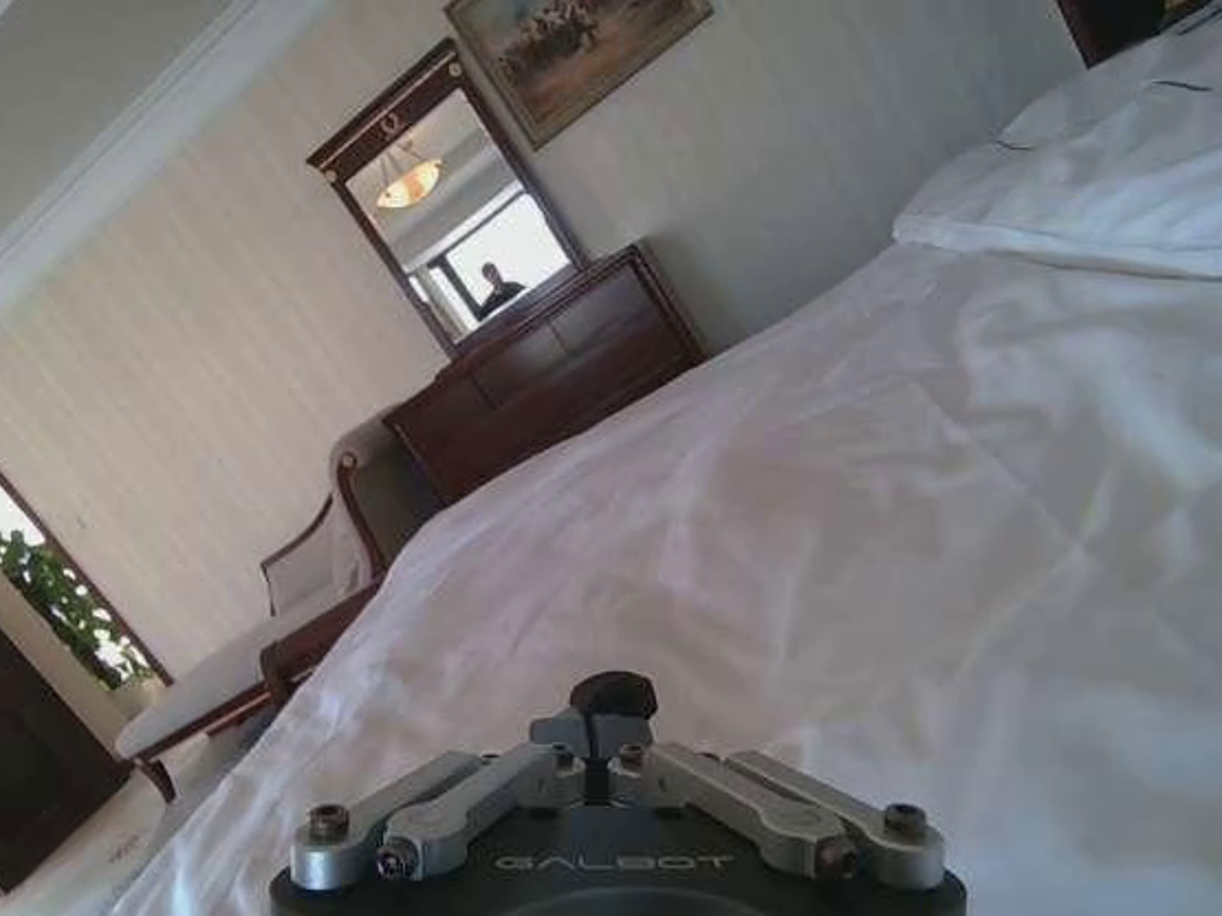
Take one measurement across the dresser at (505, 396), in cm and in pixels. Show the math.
Physical span ≈ 114.6 cm
Edge pixels: (412, 453), (671, 298)
Span in pixels = sqrt((671 - 412)^2 + (453 - 298)^2) = 302 px
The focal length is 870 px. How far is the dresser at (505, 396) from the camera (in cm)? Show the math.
Depth = focal length * physical span / span in pixels = 870 * 114.6 / 302 = 330.1 cm
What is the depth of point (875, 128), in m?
3.108
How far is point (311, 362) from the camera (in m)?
3.822
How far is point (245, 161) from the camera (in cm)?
355.8
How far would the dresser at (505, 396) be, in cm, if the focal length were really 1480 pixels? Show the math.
Depth = focal length * physical span / span in pixels = 1480 * 114.6 / 302 = 561.6 cm
